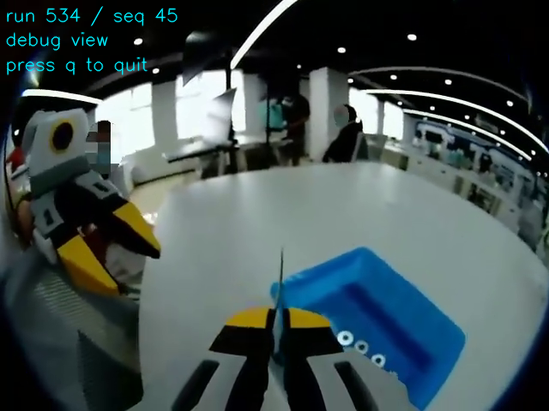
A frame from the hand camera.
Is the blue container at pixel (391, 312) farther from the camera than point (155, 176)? no
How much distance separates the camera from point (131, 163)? Around 2.8 m.
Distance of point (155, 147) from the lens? It's about 2.9 m away.
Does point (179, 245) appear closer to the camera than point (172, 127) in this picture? yes
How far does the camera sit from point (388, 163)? About 2.6 m from the camera.
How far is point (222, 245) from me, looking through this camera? Somewhere near 0.3 m.
